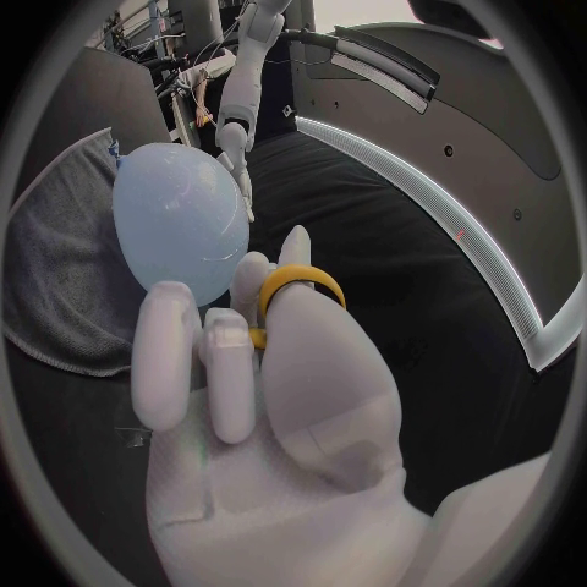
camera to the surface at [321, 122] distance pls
1898 mm
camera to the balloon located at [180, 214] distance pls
135 mm
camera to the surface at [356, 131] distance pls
1484 mm
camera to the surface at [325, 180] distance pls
1460 mm
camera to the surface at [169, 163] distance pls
125 mm
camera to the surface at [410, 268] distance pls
898 mm
